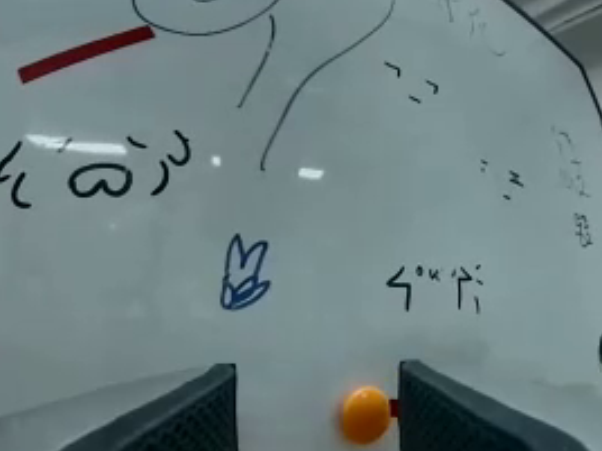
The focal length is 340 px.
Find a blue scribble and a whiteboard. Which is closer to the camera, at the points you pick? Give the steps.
Blue scribble: pixel (245, 288), depth ~ 16.2 cm
Whiteboard: pixel (230, 120), depth ~ 18.8 cm
Depths: 16.2 < 18.8
Closer: blue scribble
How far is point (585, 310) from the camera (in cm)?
30.3
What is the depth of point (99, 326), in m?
0.127
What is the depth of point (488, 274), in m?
0.244
